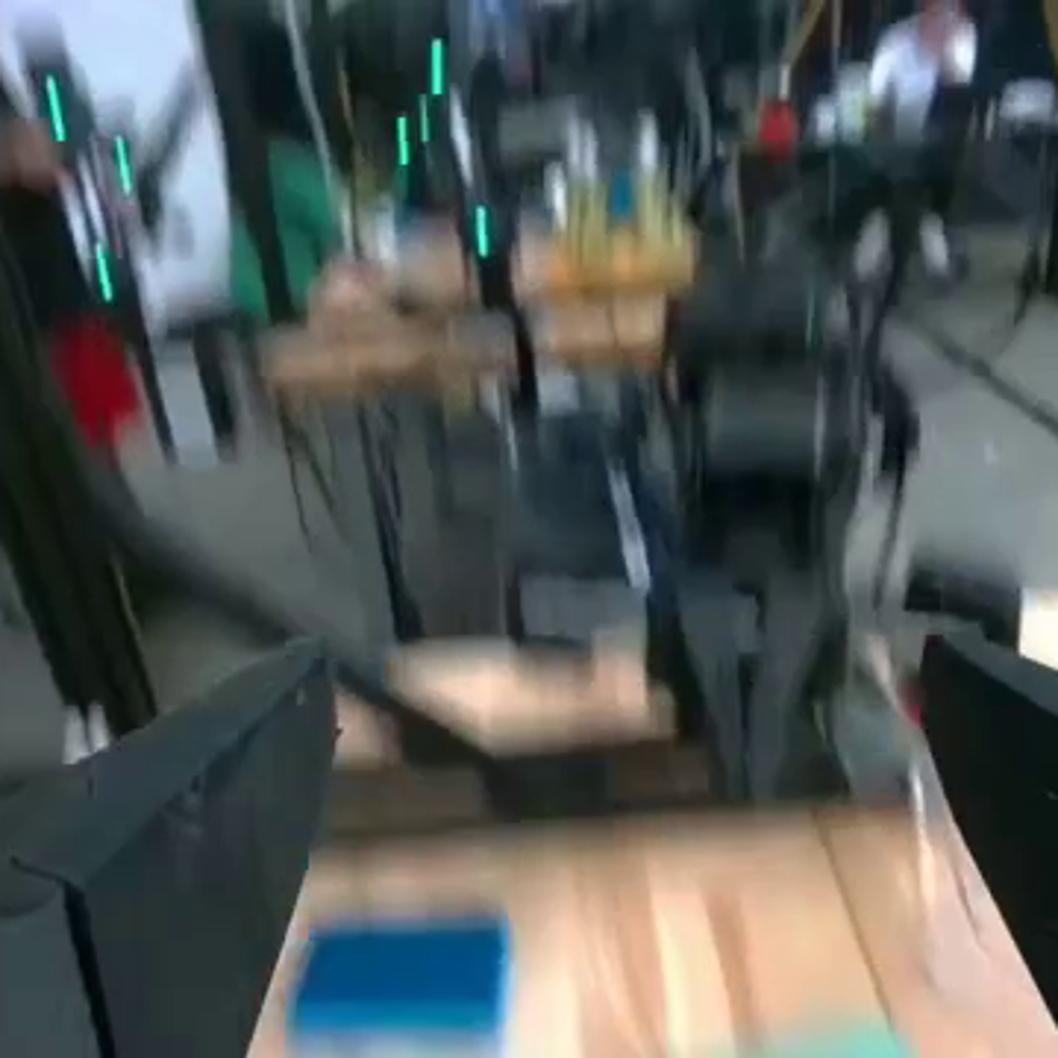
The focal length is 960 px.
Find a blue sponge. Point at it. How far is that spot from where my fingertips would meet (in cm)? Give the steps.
Where the fingertips would meet: at (659, 692), depth ≈ 10.9 cm
Blue sponge: at (401, 980), depth ≈ 46.7 cm
Ahead = object depth - fingertip depth = 46.7 - 10.9 = 35.8 cm
Right of the fingertips ≈ -9.2 cm
Down from the fingertips ≈ 20.3 cm
Total distance = √(ahead² + right² + down²) = √(35.8² + (-9.2)² + 20.3²) = 42.2 cm
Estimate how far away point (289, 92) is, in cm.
198.9
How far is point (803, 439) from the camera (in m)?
0.347
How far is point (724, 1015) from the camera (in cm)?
44.4
